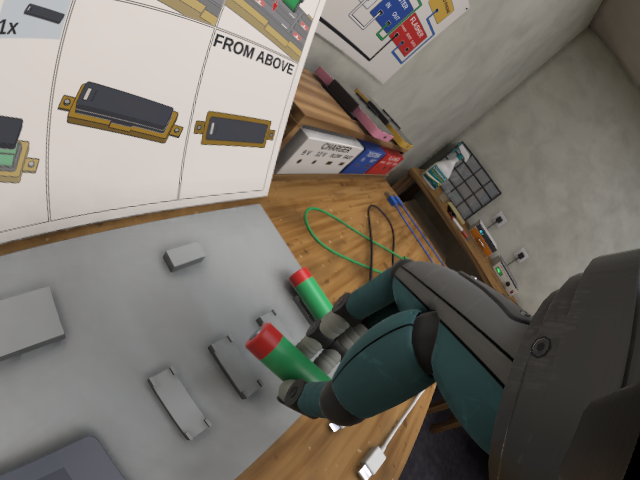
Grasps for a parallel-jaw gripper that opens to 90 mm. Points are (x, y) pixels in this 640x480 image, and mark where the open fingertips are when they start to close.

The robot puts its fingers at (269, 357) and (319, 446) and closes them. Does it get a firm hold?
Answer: No

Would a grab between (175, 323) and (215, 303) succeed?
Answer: No

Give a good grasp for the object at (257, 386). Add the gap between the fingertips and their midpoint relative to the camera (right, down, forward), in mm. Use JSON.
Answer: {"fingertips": [[210, 382], [253, 354]], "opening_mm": 40, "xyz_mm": [-55, 82, 167]}

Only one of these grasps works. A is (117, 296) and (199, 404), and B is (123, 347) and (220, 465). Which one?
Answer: B

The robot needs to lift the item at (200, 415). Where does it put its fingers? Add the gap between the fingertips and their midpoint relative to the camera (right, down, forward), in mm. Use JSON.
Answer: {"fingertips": [[134, 340], [225, 460]], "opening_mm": 85, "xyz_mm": [-79, 91, 128]}

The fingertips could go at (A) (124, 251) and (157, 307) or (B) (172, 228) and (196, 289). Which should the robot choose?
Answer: B

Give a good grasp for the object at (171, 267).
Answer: [[171, 237], [196, 280]]

